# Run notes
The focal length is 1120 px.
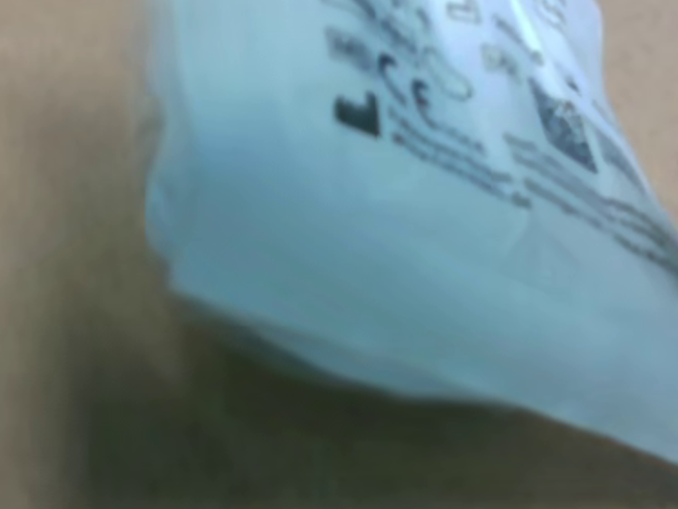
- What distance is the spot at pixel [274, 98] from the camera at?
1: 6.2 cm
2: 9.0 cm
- 2: 9.0 cm
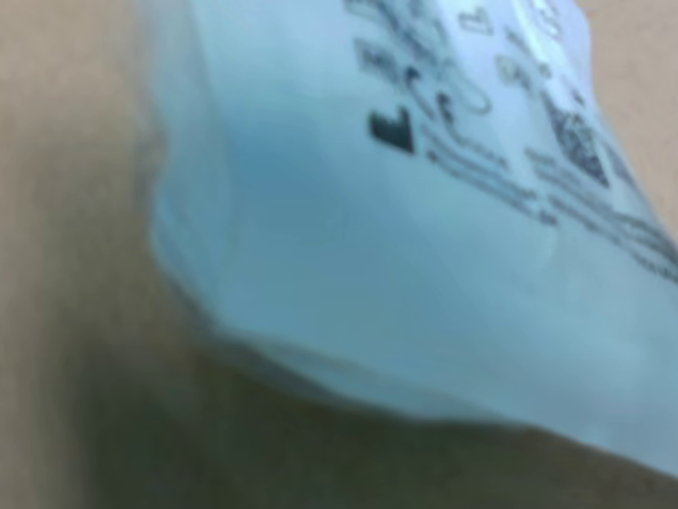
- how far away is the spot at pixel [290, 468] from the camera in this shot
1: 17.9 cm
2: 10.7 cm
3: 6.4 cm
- 2: 10.7 cm
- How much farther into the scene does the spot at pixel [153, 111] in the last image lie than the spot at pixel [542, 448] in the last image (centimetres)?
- 2.2 cm
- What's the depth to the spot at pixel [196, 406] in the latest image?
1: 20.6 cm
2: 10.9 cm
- 2: 10.9 cm
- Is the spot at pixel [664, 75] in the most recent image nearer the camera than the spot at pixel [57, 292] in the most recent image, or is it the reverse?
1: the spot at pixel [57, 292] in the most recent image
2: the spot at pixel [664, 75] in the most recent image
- 1: the spot at pixel [57, 292] in the most recent image
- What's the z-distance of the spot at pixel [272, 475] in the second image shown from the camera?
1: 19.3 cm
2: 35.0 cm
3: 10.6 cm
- 3: 10.6 cm
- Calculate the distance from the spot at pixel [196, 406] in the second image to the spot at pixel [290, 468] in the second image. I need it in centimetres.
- 1.1 cm
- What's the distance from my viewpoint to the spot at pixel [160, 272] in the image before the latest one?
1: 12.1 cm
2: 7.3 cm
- 1: 12.1 cm
